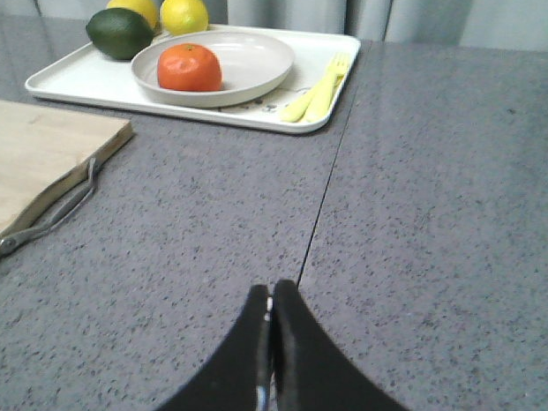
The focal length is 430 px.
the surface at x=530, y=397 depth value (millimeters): 235
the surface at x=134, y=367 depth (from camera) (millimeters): 252
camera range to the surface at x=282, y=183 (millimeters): 385
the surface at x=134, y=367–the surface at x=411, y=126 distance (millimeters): 352
